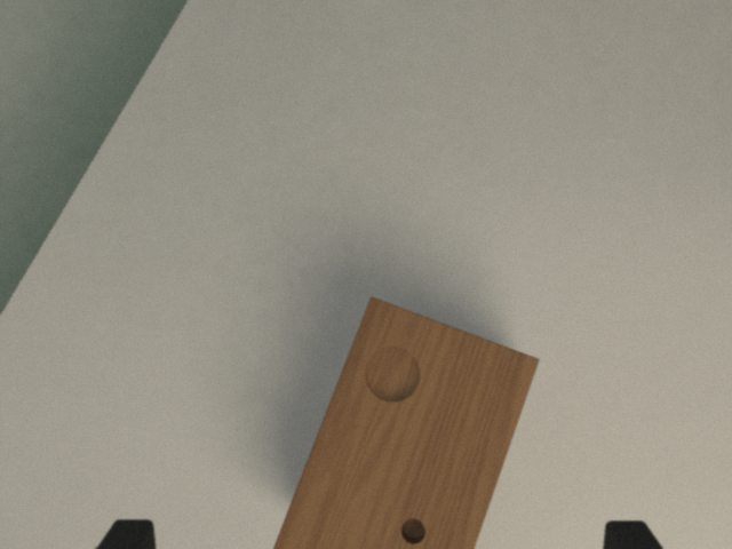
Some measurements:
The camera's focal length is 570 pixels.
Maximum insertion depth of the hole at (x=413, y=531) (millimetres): 10 mm
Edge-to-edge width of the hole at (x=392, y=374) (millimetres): 25 mm
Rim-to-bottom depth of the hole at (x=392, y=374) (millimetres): 3 mm
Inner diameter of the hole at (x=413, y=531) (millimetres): 11 mm
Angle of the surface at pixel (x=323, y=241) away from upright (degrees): 90°
